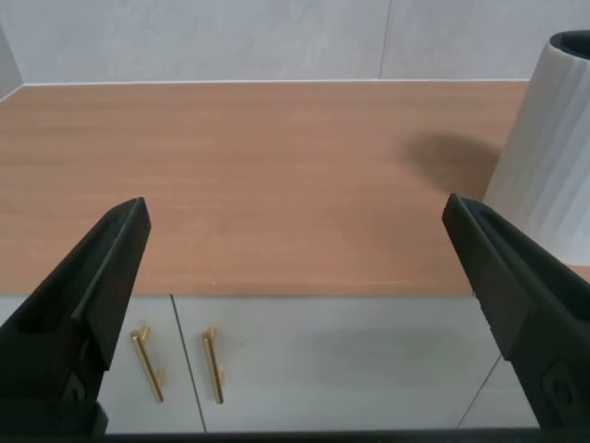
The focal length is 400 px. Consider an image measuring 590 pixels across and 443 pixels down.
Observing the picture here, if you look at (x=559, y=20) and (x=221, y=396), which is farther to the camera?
(x=559, y=20)

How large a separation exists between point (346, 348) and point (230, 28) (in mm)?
665

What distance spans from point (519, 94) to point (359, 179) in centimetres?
52.4

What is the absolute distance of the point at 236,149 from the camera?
2.037ft

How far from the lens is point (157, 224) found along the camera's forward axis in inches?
18.11

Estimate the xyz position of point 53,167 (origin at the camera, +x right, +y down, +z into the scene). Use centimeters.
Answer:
(-35.4, -7.9, 56.2)

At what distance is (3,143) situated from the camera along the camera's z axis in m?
0.623

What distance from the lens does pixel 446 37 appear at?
85.7cm

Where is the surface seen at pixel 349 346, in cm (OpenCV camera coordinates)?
(6.7, 15.3, 49.6)

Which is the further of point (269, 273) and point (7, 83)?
point (7, 83)

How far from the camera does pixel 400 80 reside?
2.977 feet

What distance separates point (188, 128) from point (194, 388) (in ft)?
1.371

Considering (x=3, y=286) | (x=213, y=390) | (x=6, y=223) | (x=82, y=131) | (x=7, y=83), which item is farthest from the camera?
(x=7, y=83)

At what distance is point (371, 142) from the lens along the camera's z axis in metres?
0.651

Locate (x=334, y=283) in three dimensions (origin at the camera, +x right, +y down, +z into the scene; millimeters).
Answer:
(39, 61, 402)

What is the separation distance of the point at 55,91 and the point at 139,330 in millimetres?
631

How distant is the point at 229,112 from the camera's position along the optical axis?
0.741 meters

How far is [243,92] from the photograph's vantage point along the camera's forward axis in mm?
828

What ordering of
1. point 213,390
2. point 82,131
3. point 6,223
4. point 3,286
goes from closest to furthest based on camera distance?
point 3,286 < point 6,223 < point 213,390 < point 82,131

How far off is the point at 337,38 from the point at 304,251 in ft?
1.925

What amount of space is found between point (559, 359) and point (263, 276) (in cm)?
33.3

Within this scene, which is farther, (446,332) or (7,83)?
(7,83)

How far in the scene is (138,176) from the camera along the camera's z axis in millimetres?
549
